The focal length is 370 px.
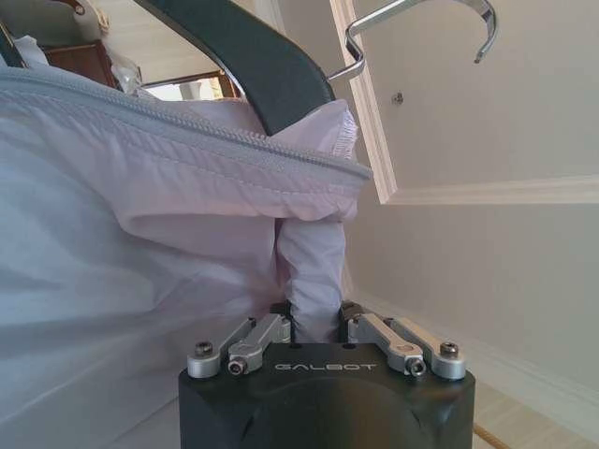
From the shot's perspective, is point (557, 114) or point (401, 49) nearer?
point (557, 114)

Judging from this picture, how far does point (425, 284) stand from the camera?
2.76 metres

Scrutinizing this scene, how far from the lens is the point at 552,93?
5.392ft

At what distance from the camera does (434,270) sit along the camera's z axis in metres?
2.61

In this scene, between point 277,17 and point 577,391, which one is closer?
point 577,391

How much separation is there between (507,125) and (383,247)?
1490 mm

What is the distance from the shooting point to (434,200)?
241.5 cm

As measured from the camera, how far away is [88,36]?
2600 millimetres

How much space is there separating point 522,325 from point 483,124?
114.6 centimetres

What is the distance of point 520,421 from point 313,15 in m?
3.11

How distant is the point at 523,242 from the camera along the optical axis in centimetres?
186.6

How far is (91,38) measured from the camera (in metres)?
2.63

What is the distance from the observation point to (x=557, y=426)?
1687mm

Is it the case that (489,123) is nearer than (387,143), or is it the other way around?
(489,123)

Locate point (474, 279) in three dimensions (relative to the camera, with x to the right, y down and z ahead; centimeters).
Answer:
(111.5, 32.2, 225.9)

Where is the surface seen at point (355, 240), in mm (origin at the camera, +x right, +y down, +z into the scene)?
(589, 132, 3595)

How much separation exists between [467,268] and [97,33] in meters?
3.01

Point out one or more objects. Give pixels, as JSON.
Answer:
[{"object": "jacket", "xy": [188, 179]}, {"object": "hanger", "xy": [254, 65]}, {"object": "hook", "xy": [384, 13]}]
